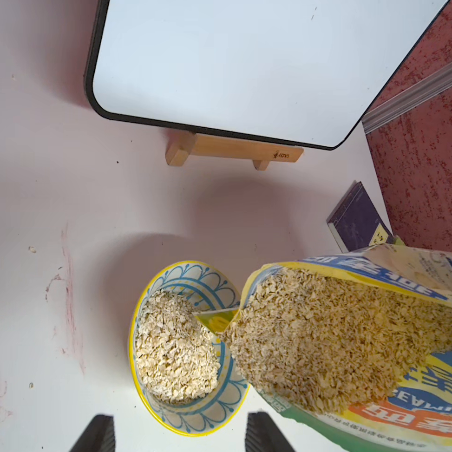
Seen from the wrist camera, the oats at (x=317, y=336) are offset from the fingertips by 8.4 cm to the right.
The fingertips would come level with the oats at (x=317, y=336) after a forward move of 8.8 cm.
